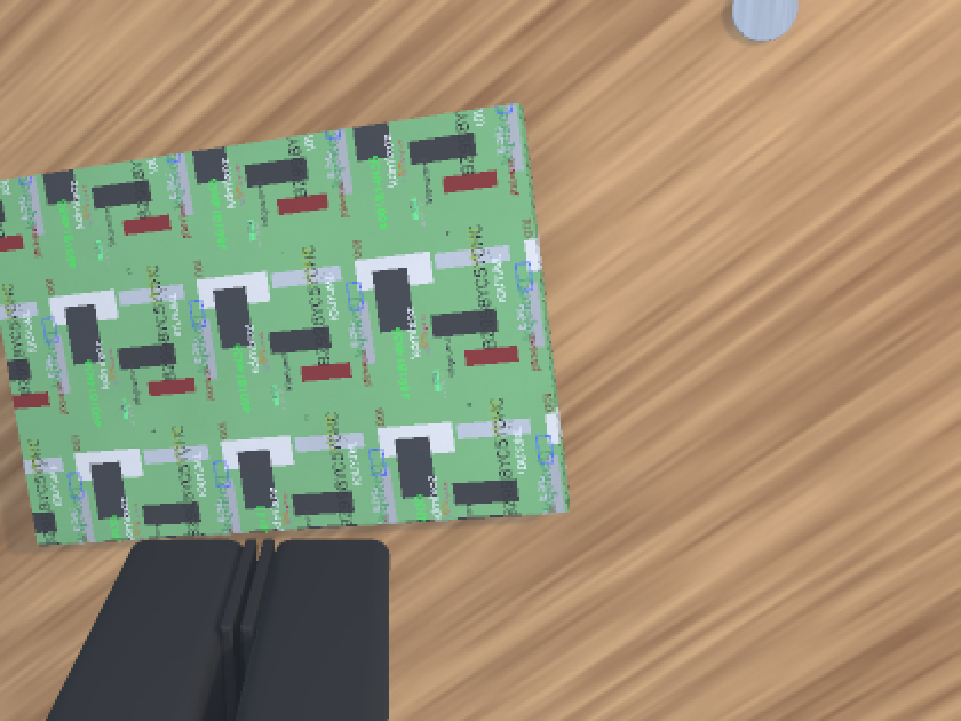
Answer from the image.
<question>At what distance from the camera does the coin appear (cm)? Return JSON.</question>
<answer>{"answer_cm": 32}</answer>
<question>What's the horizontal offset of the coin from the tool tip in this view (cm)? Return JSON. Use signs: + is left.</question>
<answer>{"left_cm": -13}</answer>
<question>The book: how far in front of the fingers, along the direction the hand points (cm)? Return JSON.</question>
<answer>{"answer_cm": 24}</answer>
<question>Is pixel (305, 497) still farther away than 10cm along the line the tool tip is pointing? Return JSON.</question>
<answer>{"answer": true}</answer>
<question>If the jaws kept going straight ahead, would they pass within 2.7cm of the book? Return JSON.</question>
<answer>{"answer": false}</answer>
